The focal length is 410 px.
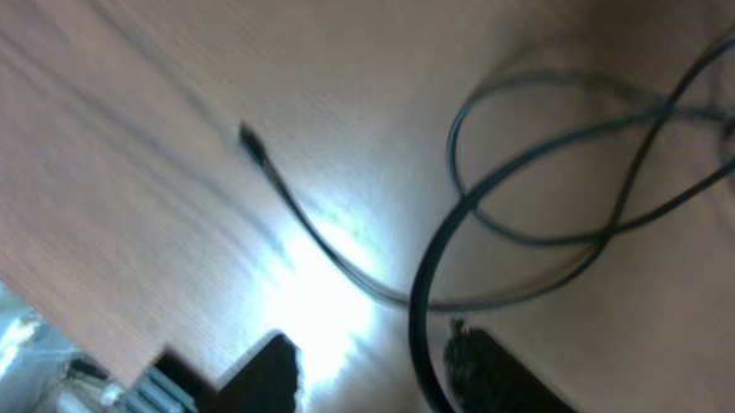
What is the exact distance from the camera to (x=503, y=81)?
0.281m

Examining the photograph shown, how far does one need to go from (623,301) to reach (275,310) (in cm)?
27.4

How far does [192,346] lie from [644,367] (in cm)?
37.5

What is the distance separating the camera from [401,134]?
0.299 meters

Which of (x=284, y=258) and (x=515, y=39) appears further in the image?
(x=284, y=258)

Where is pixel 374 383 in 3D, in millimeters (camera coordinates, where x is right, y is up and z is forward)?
(6, -151, 342)

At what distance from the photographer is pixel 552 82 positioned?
27.6 cm

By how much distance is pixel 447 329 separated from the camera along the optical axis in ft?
1.058

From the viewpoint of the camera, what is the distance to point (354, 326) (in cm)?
33.4

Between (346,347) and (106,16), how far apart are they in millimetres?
324

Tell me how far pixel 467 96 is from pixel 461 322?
0.175m

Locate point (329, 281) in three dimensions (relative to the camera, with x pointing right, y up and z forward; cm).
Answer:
(-3.1, -6.1, 33.0)

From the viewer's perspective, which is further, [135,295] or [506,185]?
[135,295]

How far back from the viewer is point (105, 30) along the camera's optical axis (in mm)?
317

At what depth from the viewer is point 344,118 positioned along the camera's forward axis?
0.302 meters

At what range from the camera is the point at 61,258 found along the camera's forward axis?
0.364m

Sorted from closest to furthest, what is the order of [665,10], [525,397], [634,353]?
1. [525,397]
2. [665,10]
3. [634,353]

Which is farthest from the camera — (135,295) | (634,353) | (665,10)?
(135,295)

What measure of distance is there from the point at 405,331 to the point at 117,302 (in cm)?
25.8

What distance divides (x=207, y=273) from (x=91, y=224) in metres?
0.111

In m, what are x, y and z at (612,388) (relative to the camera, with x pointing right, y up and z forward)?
(0.194, -0.145, 0.312)

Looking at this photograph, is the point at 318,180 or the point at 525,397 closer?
the point at 525,397

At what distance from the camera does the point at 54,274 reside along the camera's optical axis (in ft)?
1.211
